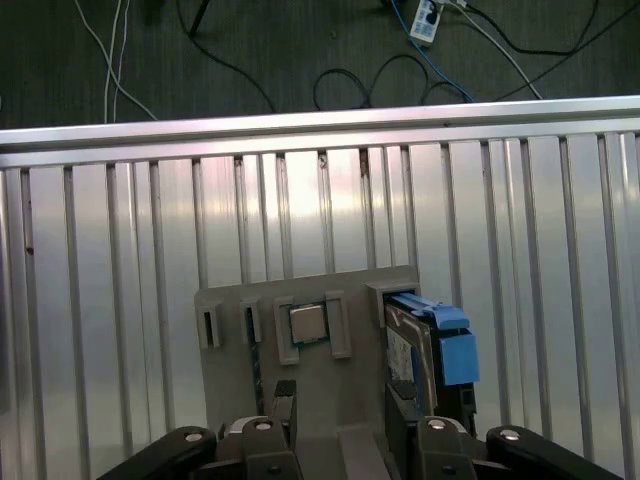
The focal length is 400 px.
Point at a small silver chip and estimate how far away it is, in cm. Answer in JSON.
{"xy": [307, 317], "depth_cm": 35.7}
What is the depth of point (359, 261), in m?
0.378
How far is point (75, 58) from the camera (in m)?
1.215
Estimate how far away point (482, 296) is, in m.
0.383
